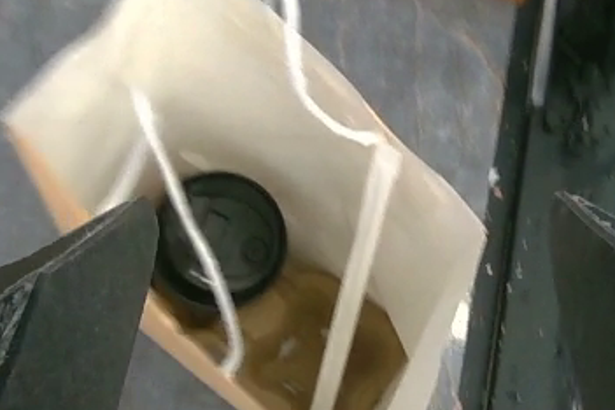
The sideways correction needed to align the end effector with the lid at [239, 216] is 7.1 cm left.
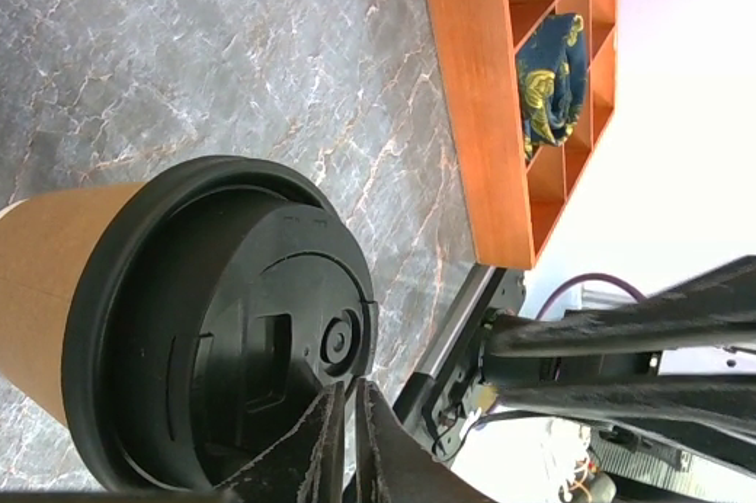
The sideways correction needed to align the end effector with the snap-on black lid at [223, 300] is 2.3 cm left.
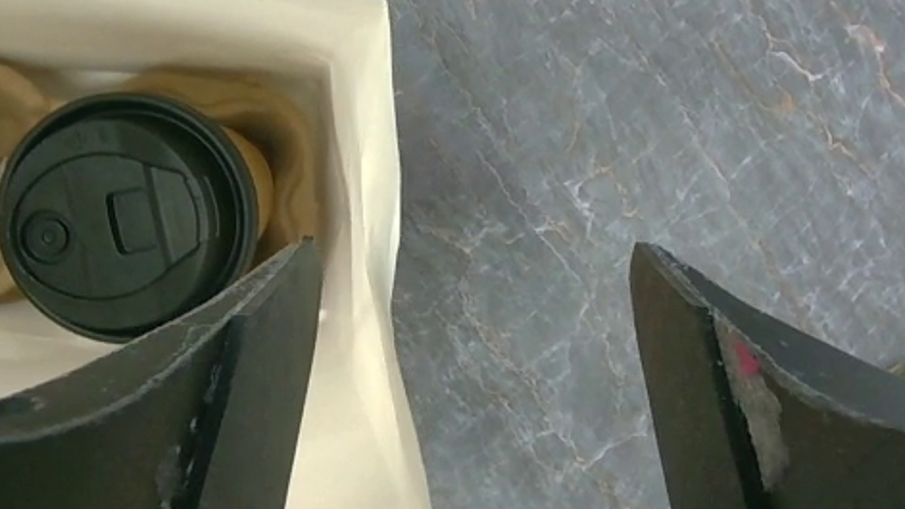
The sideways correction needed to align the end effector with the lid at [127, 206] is 11.6 cm left.
